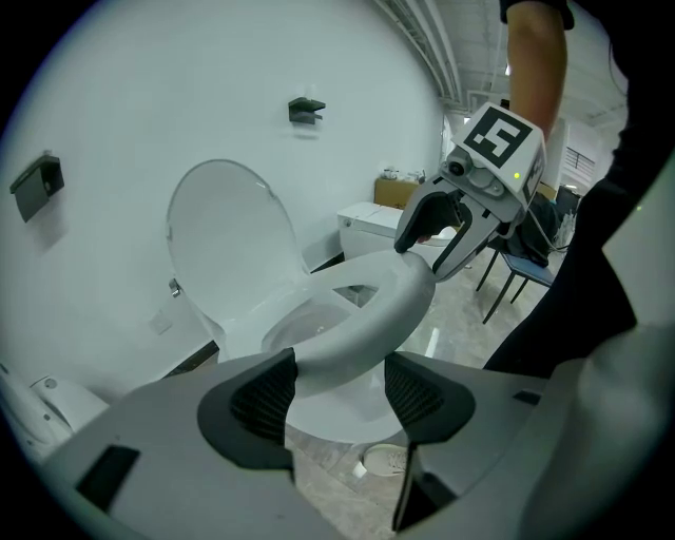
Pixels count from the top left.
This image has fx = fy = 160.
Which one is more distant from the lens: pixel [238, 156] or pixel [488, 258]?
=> Pixel [488, 258]
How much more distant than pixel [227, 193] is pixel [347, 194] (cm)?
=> 81.3 centimeters
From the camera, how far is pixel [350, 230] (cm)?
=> 92.3 centimeters
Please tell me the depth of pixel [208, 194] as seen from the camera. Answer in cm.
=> 29.6 centimeters
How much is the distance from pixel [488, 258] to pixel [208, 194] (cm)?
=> 227.7 centimeters
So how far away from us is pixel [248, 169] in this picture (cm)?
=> 35.2 centimeters
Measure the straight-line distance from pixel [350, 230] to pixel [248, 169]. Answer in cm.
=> 65.1 centimeters
